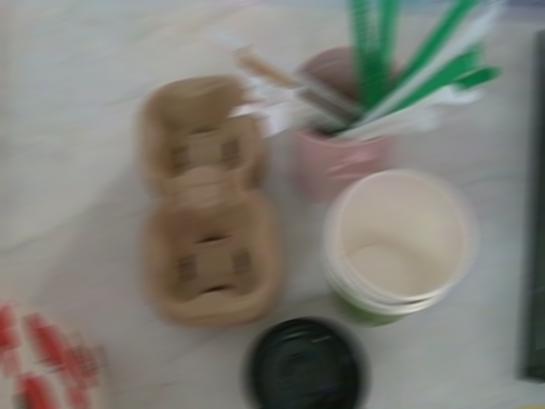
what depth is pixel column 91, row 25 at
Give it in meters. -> ~0.623m
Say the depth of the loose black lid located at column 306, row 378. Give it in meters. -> ~0.426m
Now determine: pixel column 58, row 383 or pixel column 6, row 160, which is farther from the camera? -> Pixel column 6, row 160
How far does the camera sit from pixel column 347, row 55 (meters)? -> ~0.457m
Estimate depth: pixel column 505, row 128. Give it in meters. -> ~0.543m
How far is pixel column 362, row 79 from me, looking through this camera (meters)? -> ~0.459m
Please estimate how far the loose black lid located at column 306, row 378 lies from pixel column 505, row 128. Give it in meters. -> ~0.311m
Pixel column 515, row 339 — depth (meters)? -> ~0.460m
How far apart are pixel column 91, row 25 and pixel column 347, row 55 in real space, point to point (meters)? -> ~0.329m
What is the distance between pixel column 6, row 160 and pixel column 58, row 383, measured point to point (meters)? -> ~0.319m
